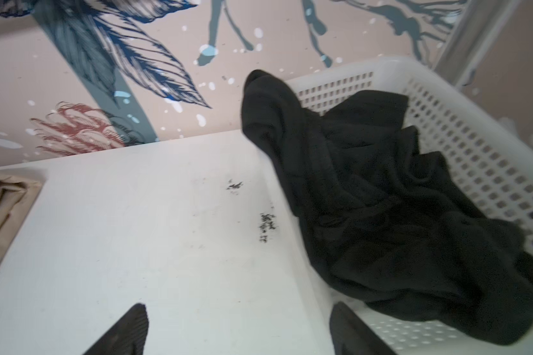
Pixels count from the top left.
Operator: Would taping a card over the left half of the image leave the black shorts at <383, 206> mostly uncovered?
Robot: Yes
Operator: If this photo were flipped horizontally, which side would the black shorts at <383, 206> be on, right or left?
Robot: Left
